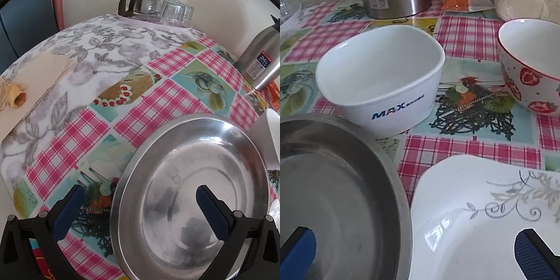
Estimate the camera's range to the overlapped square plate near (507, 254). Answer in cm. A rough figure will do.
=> 15 cm
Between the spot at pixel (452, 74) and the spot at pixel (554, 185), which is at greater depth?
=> the spot at pixel (452, 74)
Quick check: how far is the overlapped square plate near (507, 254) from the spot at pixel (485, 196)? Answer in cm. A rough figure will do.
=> 5 cm
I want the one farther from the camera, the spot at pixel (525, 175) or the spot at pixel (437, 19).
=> the spot at pixel (437, 19)
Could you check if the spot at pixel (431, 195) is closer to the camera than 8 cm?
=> nope
